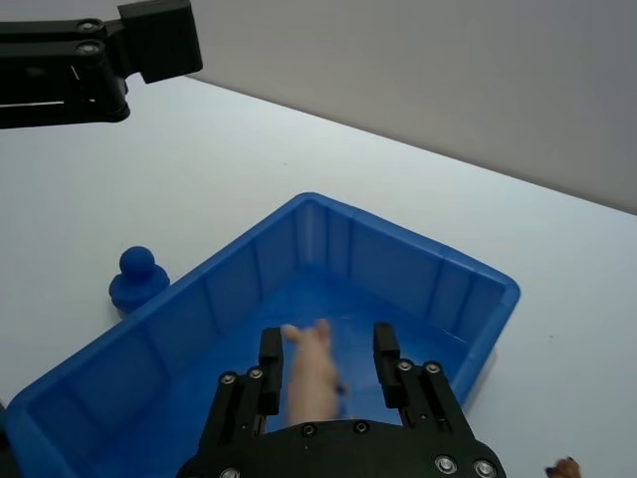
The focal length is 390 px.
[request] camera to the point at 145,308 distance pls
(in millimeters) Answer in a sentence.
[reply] The range from the camera to the point at 145,308 is 238 millimeters.
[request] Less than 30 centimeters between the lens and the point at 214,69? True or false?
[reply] false
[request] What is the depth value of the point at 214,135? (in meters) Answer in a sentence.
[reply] The point at 214,135 appears at a camera distance of 0.546 meters.
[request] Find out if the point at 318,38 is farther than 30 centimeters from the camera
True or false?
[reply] true
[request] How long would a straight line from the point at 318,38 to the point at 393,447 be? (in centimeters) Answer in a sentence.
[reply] Taking depth into account, the point at 318,38 and the point at 393,447 are 54.9 centimeters apart.
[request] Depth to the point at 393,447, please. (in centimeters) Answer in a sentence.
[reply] The depth of the point at 393,447 is 10.4 centimeters.
